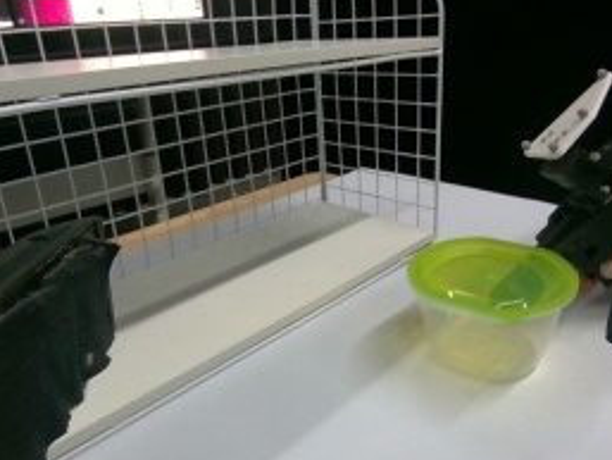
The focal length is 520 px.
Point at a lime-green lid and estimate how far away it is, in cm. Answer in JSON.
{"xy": [506, 280], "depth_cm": 35.8}
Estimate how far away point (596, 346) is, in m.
0.36
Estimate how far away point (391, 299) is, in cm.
43.2
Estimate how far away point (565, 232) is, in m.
0.38
